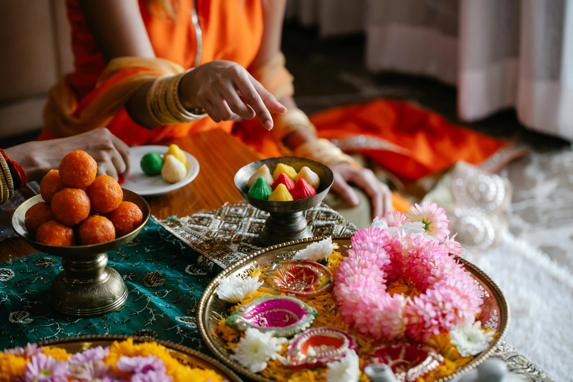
(1) With the gripper opened to 10 cm, will the brass pedestal bowl at (84, 268) fit between the fingers?
Solution: no
(2) With the gripper opened to 37 cm, will the pink flower garland at (412, 265) fit between the fingers?
Solution: yes
(3) Length of the pink painted diya at (274, 316) (longest side) (centimetres)? Round it. Digits only.
Solution: 12
(4) What's the range from the camera to the pink flower garland at (412, 265) (centimetres)? Round it. Digits only.
Solution: 104
(5) Please report the distance between the lens and the brass pedestal bowl at (84, 268). Use centimetres. Round it. Digits only.
Solution: 109
(6) How far into the scene is the pink painted diya at (274, 316), counting from the camera (centimetres)? Round it. Digits only.
Solution: 101
